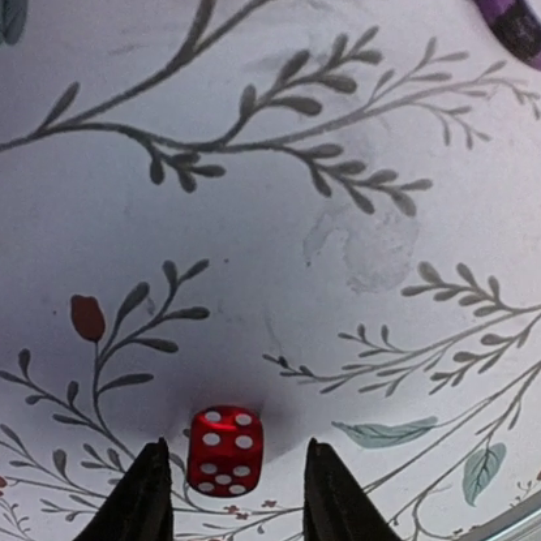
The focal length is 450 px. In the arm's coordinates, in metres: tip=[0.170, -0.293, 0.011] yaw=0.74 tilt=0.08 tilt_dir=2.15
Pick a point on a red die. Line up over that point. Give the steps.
Red die: at (228, 436)
Going straight down, the gripper lands at: (238, 462)
Gap right in the image ~ -0.001 m
Gap up in the image ~ 0.012 m
Image right, in the arm's axes = (cos(yaw), sin(yaw)) = (cos(0.74), sin(0.74)) = (0.738, 0.674)
Image up, in the arm's axes = (-sin(yaw), cos(yaw)) = (-0.674, 0.738)
Move = gap right * image right + gap up * image up = -0.001 * (0.738, 0.674) + 0.012 * (-0.674, 0.738) = (-0.009, 0.008) m
New position = tip + move = (0.170, -0.293) + (-0.009, 0.008) = (0.161, -0.285) m
Length of the move = sqrt((-0.009)**2 + 0.008**2) = 0.012 m
Lined up before moving (within 0.02 m)? 0.012 < 0.02, so yes
